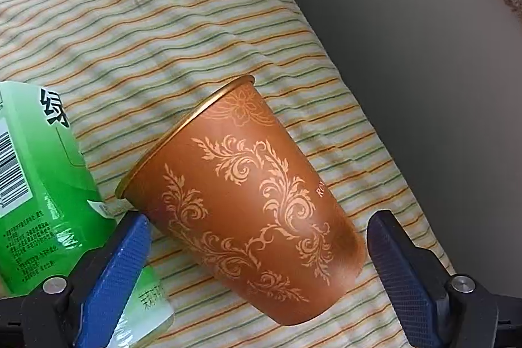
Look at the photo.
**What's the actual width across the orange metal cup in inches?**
2 inches

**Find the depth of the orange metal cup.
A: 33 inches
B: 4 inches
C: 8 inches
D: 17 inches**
B: 4 inches

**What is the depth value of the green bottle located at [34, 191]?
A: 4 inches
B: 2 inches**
A: 4 inches

